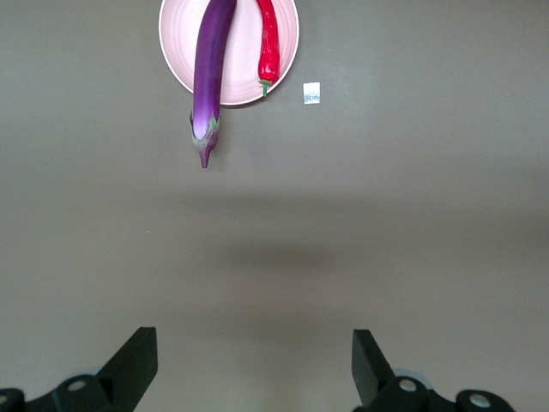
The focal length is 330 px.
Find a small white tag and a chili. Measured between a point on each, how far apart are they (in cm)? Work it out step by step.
Small white tag: pixel (310, 93), depth ≈ 50.2 cm
Chili: pixel (270, 44), depth ≈ 46.1 cm
Gap in the image plane ≈ 8.2 cm
Depth gap = 50.2 − 46.1 = 4.1 cm
Total distance = √(gap in the image plane² + depth gap²) = √(8.2² + 4.1²) = 9.2 cm
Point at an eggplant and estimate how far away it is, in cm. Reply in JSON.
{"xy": [210, 77], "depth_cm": 45.1}
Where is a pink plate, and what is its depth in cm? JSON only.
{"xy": [176, 39], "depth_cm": 48.3}
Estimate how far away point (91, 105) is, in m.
0.52
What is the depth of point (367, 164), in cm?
52.1
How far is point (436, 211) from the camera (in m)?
0.53
